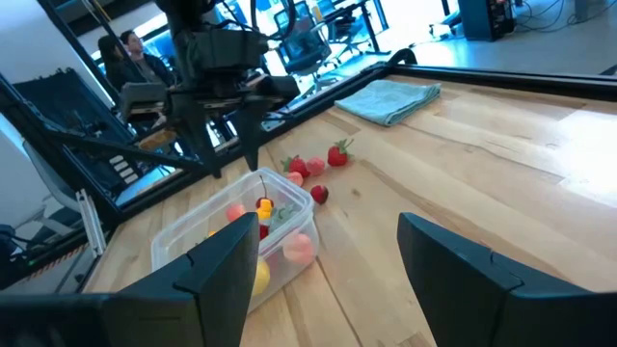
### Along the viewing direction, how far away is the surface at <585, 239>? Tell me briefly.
Approximately 22.8 centimeters.

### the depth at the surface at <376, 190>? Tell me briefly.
Estimated at 39.0 centimeters.

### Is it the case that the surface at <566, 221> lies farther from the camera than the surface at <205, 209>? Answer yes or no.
No.

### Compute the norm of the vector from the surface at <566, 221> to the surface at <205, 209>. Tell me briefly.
Best guess: 35.6 centimeters.

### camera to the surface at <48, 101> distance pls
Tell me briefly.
Somewhere near 318.1 centimeters.

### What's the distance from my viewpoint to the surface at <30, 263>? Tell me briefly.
Around 67.9 centimeters.

